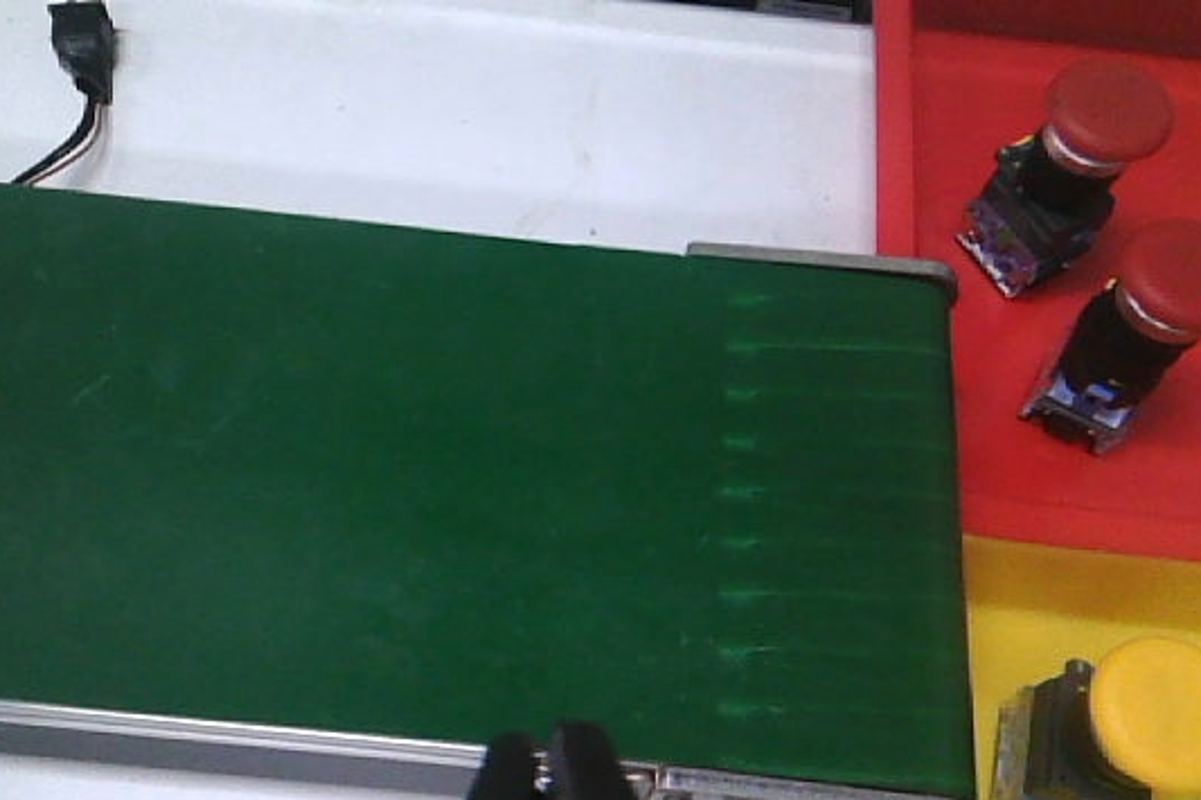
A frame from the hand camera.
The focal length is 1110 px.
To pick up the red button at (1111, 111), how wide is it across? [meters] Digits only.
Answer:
0.036
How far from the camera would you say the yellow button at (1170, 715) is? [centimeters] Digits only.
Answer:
26.3
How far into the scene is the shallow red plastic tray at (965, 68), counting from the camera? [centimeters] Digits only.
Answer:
44.4
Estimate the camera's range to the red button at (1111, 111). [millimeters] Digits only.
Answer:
337
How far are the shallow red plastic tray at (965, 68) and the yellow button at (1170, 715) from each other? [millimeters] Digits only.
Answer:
289
